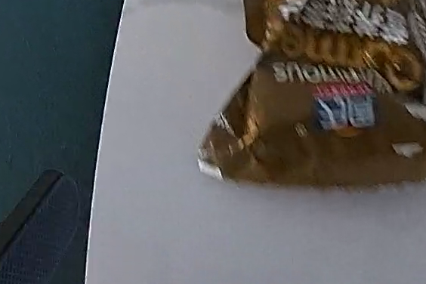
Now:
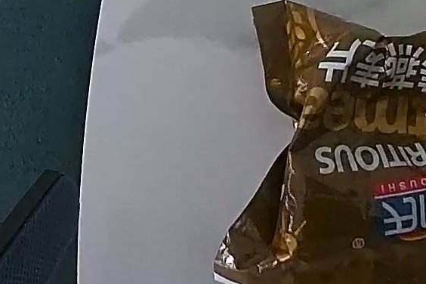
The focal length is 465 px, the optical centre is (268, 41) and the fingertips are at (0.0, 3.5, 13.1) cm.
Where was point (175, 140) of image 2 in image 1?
[177, 73]
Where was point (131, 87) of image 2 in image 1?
[148, 39]
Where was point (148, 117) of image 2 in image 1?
[159, 59]
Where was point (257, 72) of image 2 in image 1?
[240, 23]
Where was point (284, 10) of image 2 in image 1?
out of view
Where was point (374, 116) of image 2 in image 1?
[320, 49]
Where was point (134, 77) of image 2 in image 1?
[151, 31]
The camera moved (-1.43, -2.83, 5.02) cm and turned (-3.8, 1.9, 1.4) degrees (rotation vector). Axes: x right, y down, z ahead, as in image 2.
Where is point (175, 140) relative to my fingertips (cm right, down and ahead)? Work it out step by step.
Match in image 1: (177, 73)
Lens distortion: small
Corrected for the turn = (177, 73) rotated by (3.8, -1.9, -1.4) degrees = (162, 45)
Disparity in y = 45 - 140 = -95 px
Pixels from centre = 45 - 41 = 4 px
Depth = (focal length * move down - pixels from centre * move ahead) / disparity = (465 * (-2.83) - 4 * 5.02) / (-95) = (-1315.95 - 20.08) / (-95) = -1336.03 / (-95) = 14.1 cm
Right of the camera = (x - centre x) * depth / focal length = (175 - 268) * 14.1 / 465 = -2.8 cm
Down from the camera = (y - centre y) * depth / focal length = (140 - 41) * 14.1 / 465 = 3.0 cm
Offset = (right, down, depth) - fingertips = (-2.8, 3.0, 14.1) - (0.0, 3.5, 13.1) = (-2.8, -0.5, 1.0) cm
If I closed now, would that point be between the fingertips? maybe
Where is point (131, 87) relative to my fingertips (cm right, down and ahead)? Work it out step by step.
Match in image 1: (148, 39)
Lens distortion: small
Corrected for the turn = (148, 39) rotated by (3.8, -1.9, -1.4) degrees = (131, 11)
Disparity in y = 11 - 87 = -76 px
Pixels from centre = 11 - 41 = -30 px
Depth = (focal length * move down - pixels from centre * move ahead) / disparity = (465 * (-2.83) - (-30) * 5.02) / (-76) = (-1315.95 - (-150.6)) / (-76) = -1165.35 / (-76) = 15.3 cm
Right of the camera ≈ -4.7 cm
Down from the camera ≈ 1.6 cm
Offset = (right, down, depth) - fingertips = (-4.7, 1.6, 15.3) - (0.0, 3.5, 13.1) = (-4.7, -1.9, 2.2) cm
If I closed now, would that point be between the fingertips? no
